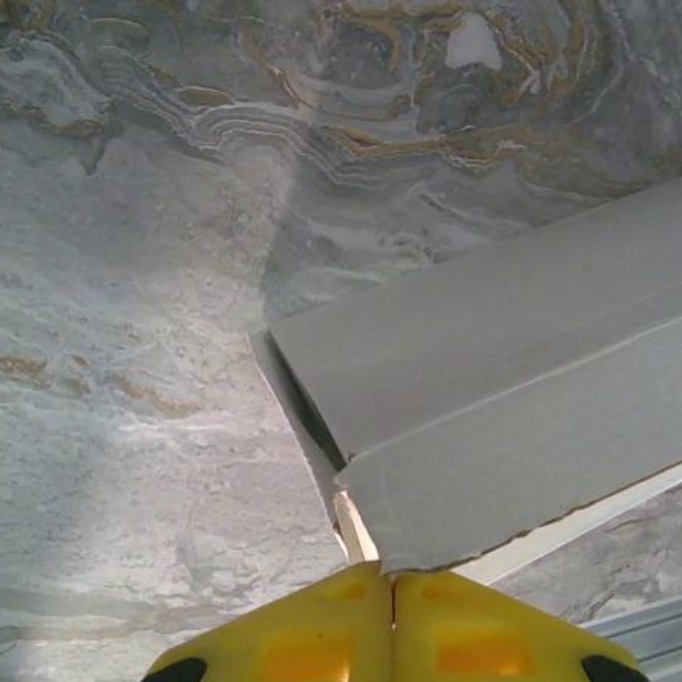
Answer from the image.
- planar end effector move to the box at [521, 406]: right by 25mm, up by 16mm
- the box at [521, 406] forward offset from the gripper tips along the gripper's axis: 31mm
